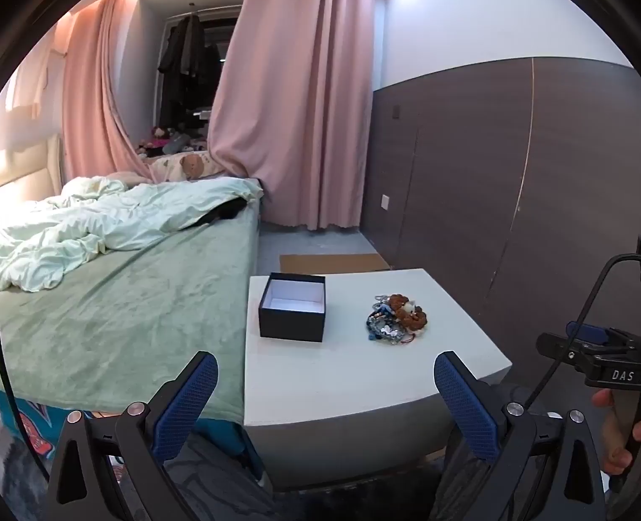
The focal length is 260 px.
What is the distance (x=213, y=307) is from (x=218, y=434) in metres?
0.26

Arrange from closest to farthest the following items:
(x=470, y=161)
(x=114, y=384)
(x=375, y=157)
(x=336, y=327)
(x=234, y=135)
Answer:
(x=114, y=384)
(x=336, y=327)
(x=470, y=161)
(x=234, y=135)
(x=375, y=157)

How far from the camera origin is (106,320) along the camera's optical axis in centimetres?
38.2

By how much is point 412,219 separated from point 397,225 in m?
0.17

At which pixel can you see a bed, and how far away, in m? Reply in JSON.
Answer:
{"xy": [124, 292], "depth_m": 0.476}

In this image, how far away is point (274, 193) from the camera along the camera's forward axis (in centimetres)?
184.5

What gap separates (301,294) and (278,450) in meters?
0.27

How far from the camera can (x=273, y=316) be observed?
1.288ft

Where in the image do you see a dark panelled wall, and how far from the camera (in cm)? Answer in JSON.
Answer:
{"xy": [512, 187], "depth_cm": 67.2}

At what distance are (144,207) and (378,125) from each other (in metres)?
1.61

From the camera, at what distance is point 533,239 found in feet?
1.97

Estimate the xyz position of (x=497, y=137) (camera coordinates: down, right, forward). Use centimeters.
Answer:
(-45.8, 63.1, 70.0)

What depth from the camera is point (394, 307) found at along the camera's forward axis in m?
0.45

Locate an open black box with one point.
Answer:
[292,307]

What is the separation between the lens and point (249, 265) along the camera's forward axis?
0.67 m

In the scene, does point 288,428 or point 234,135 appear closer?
point 288,428

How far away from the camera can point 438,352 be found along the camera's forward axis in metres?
0.39

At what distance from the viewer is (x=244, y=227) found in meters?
0.90

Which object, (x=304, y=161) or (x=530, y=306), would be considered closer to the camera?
(x=530, y=306)

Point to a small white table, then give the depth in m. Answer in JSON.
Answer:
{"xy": [343, 375], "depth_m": 0.349}

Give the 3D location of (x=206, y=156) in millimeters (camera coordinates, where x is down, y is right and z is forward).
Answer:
(-805, -863, 1737)
